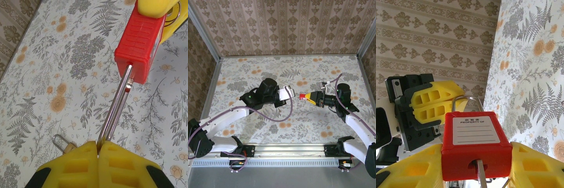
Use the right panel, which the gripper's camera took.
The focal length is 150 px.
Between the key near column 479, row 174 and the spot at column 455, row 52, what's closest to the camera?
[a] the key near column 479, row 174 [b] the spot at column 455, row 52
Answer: a
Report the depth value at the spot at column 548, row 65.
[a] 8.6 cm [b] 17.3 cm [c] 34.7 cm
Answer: c
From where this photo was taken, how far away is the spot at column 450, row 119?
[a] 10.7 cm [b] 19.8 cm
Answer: a
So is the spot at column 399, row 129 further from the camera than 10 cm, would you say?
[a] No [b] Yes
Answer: b
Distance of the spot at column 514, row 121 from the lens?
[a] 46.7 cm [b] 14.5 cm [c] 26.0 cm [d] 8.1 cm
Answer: a
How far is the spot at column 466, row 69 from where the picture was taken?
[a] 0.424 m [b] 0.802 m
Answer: b
